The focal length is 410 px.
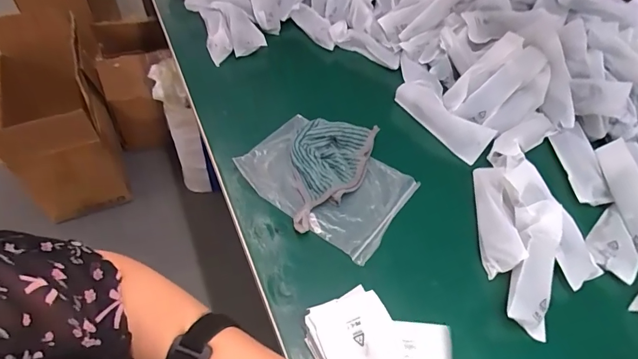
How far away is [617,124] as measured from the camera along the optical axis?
603 mm

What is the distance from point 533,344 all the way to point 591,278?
0.376 ft

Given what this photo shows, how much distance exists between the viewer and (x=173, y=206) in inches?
61.92

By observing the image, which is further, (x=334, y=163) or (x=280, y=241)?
(x=334, y=163)

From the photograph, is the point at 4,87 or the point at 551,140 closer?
the point at 551,140

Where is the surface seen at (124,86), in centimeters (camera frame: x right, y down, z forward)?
(-61.4, -29.4, 132.9)

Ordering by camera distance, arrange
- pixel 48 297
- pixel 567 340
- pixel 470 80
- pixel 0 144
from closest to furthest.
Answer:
1. pixel 48 297
2. pixel 567 340
3. pixel 470 80
4. pixel 0 144

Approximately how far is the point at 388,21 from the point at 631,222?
0.468m

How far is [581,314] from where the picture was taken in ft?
1.445

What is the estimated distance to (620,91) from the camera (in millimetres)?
570

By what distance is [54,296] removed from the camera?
0.260 meters

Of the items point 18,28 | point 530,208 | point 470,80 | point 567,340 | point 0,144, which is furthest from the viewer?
point 18,28

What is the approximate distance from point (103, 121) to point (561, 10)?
123.3 centimetres

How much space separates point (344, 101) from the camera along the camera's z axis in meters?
0.734

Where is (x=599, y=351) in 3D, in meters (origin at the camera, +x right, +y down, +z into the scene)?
(0.292, 0.178, 0.418)

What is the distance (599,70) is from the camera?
62.7 centimetres

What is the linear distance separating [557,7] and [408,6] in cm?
25.8

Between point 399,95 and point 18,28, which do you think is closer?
point 399,95

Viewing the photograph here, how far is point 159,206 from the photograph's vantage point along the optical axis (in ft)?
5.175

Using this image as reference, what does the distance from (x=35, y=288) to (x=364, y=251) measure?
1.025ft

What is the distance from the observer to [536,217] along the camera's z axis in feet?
1.544

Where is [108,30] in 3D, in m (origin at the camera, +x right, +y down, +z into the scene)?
(-0.697, -0.497, 1.393)

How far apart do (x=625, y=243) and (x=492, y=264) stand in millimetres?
163
